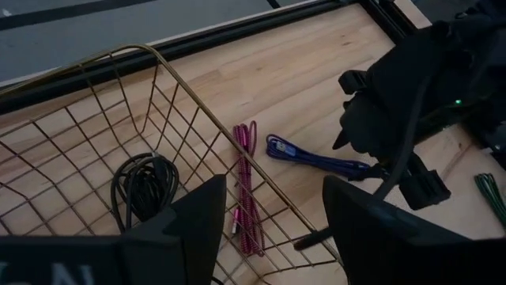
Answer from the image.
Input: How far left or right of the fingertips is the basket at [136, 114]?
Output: Left 16.3 cm.
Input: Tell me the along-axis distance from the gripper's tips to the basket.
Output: 22.5 cm.
